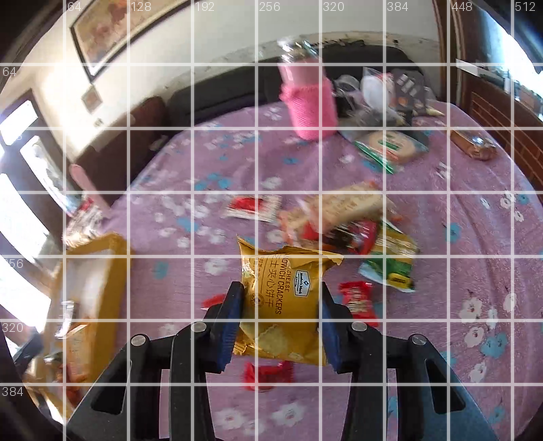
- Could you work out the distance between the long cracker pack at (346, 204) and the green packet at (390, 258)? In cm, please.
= 5.9
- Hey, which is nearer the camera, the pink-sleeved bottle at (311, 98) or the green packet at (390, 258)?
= green packet
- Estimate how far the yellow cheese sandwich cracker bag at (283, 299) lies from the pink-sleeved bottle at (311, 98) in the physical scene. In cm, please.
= 29.2
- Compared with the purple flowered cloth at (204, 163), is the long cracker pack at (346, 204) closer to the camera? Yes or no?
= Yes.
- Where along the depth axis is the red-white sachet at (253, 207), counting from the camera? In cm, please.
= 24.5
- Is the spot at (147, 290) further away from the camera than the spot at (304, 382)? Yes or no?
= Yes.
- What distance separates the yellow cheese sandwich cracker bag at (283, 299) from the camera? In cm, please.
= 9.7
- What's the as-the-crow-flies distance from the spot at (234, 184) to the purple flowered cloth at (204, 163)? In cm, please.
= 14.7
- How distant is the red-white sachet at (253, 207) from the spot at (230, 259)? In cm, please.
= 6.8
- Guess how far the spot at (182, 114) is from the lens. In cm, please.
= 123.9
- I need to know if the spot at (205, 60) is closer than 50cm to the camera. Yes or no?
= No.
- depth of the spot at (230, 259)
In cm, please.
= 21.8
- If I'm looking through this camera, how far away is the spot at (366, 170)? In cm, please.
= 24.2
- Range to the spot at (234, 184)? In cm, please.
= 28.6
